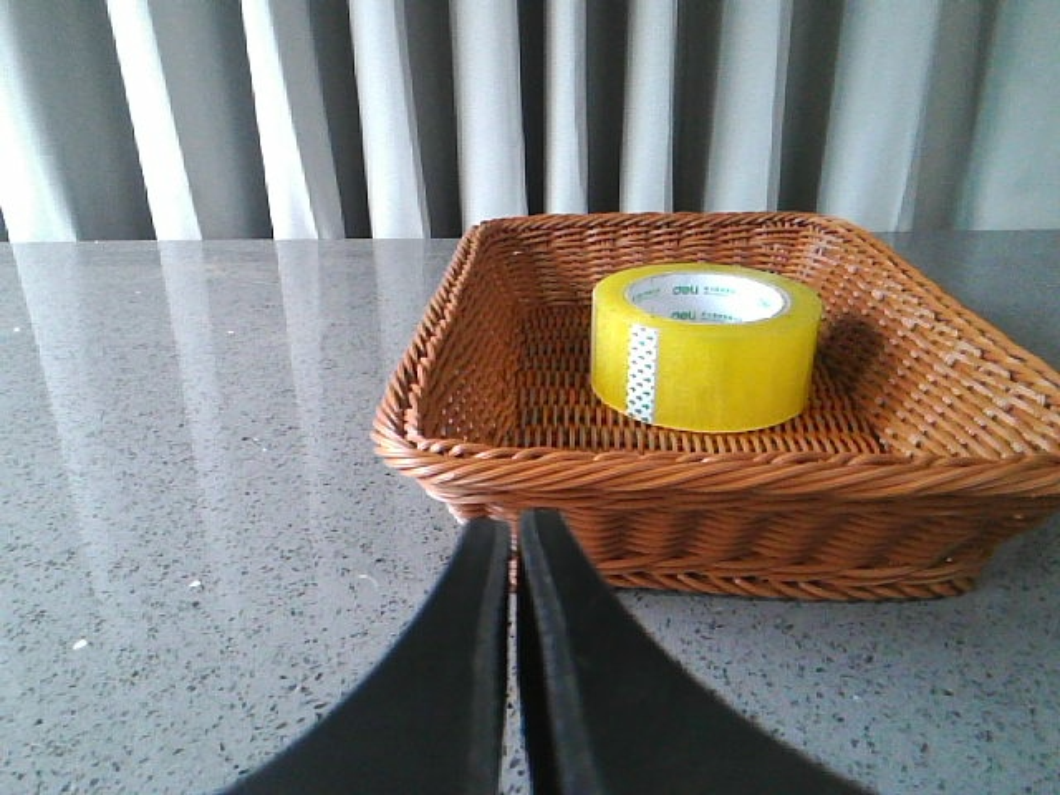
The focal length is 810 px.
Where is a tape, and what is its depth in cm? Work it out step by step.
Pixel: (708, 345)
Endpoints: (591, 342), (813, 354)
Size in the image = sqrt((813 - 591)**2 + (354 - 342)**2) = 222 px
Actual size ~ 10.7 cm
Distance from the camera = focal length * actual size / size in the image = 810 * 10.7 / 222 = 39.0 cm
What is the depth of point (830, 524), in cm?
26.4
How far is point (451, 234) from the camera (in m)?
0.80
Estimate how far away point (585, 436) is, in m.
0.39
